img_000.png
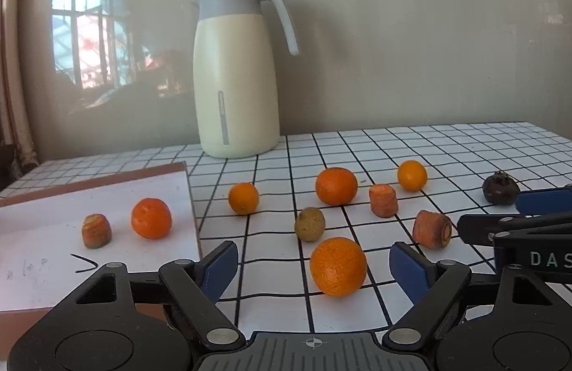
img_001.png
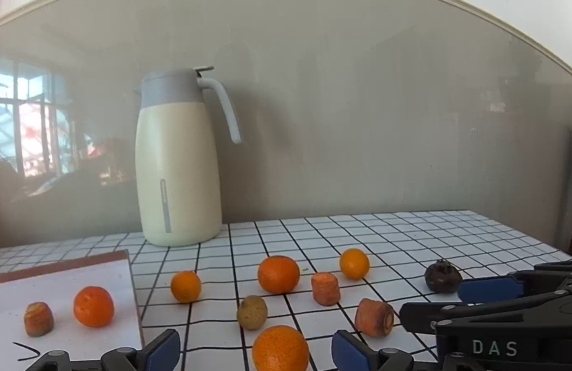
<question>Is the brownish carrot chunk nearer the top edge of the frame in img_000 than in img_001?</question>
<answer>yes</answer>
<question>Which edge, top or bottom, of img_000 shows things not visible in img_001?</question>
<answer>bottom</answer>
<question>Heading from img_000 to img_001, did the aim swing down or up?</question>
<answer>up</answer>
